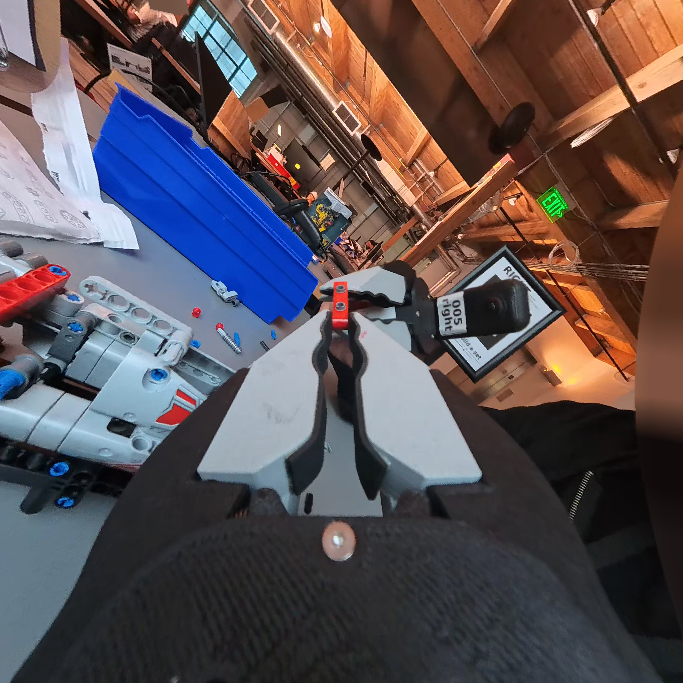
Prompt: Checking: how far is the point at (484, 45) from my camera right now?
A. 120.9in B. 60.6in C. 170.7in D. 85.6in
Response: A

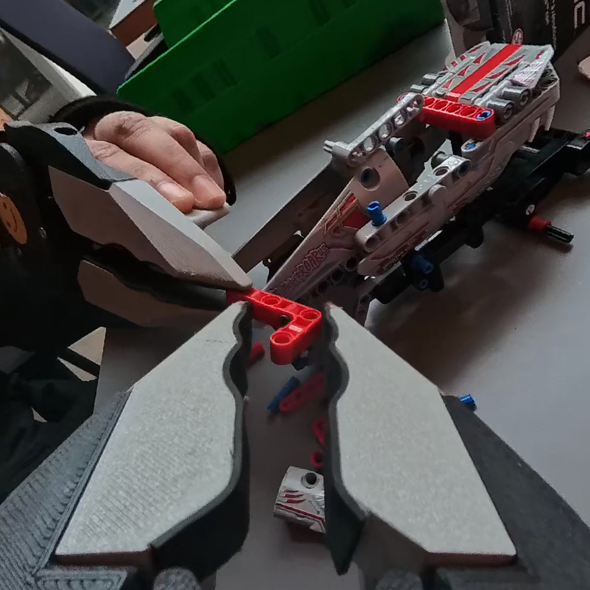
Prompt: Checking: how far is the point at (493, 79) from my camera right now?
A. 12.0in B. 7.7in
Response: B

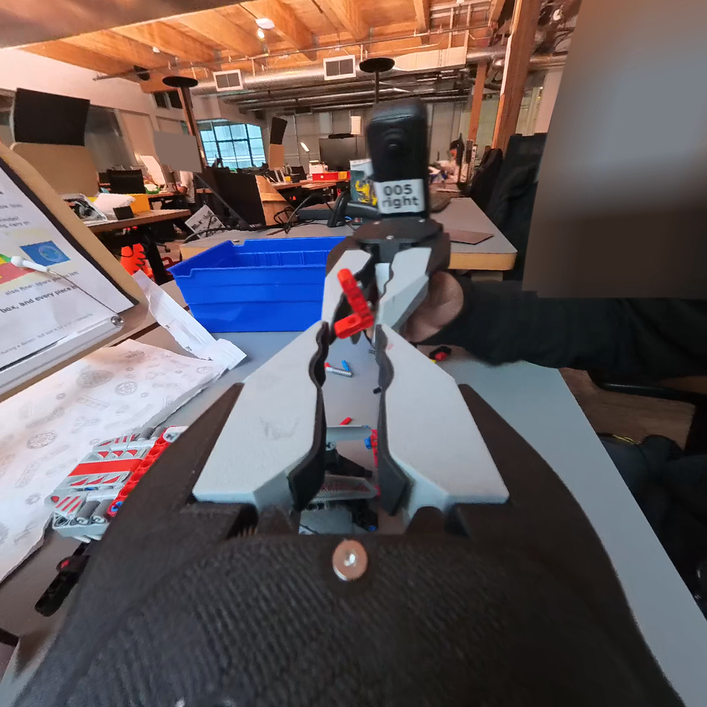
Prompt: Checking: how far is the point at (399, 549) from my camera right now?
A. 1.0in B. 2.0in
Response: B

